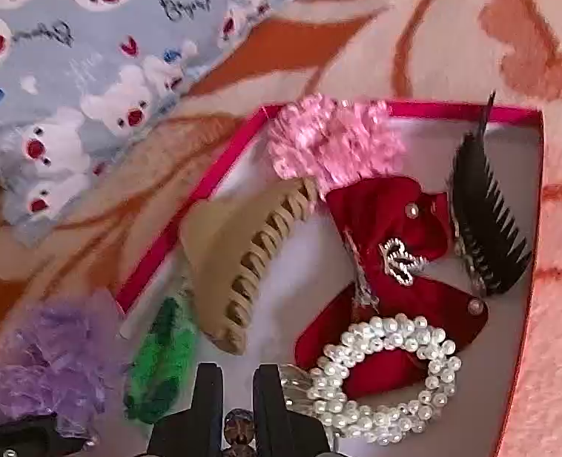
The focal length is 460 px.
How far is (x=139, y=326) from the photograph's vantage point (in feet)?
0.837

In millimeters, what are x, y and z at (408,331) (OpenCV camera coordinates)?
(54, 42, 183)

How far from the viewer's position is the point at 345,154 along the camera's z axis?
0.866 ft

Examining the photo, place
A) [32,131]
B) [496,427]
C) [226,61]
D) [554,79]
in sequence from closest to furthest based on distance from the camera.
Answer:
[496,427] < [554,79] < [32,131] < [226,61]

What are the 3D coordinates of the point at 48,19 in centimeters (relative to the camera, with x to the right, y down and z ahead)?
(-21.7, -20.6, 36.7)

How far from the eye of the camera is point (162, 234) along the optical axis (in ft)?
0.913

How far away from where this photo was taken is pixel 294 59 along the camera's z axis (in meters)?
0.442

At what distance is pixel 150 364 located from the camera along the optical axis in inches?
9.15

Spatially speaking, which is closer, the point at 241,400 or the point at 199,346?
the point at 241,400

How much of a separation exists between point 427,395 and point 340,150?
0.151m

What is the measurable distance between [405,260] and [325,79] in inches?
9.14

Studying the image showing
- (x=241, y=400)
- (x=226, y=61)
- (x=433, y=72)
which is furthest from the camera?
(x=226, y=61)

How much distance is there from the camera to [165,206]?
0.347 meters

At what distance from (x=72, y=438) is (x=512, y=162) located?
10.59 inches

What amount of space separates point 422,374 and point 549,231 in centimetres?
11.1

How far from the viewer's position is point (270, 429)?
0.278 feet

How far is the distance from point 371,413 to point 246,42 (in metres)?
0.454

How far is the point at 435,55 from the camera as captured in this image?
0.358m

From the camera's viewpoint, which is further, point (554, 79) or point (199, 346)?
point (554, 79)

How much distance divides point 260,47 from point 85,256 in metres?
0.302

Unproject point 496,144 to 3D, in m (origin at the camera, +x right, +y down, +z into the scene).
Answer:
(0.135, -0.053, 0.260)

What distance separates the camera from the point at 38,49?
1.204 ft

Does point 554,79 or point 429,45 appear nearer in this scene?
point 554,79
